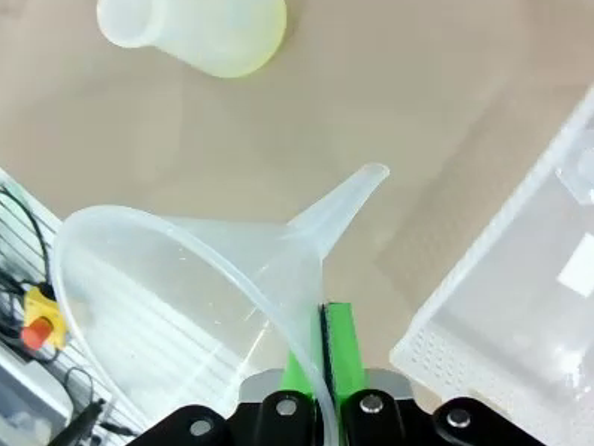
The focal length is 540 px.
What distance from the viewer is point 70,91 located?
532mm

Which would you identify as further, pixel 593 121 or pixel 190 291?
pixel 593 121

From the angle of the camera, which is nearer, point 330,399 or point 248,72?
point 330,399

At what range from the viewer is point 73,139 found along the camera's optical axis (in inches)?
21.60

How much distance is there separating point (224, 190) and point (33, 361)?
1.965ft

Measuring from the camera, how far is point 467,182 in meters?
0.441

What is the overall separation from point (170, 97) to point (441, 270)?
29.9cm

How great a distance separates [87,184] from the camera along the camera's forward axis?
0.559 m

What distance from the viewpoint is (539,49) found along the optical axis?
0.391m

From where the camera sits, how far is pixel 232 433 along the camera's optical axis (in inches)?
3.96

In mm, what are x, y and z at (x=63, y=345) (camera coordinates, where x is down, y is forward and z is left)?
(191, 771, 361)

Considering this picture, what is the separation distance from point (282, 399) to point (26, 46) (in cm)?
57.2

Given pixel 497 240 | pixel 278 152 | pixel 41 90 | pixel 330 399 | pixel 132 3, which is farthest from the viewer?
pixel 41 90

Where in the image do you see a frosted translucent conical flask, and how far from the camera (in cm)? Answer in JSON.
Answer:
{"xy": [187, 15], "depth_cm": 34.2}

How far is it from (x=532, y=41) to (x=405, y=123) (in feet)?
0.419

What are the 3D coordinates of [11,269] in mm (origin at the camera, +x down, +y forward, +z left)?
(83, 840, 491)

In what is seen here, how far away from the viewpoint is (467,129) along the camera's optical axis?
428 millimetres

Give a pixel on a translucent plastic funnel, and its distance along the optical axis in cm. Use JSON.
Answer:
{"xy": [172, 287], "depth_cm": 16.6}

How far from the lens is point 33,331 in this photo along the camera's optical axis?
2.380 ft
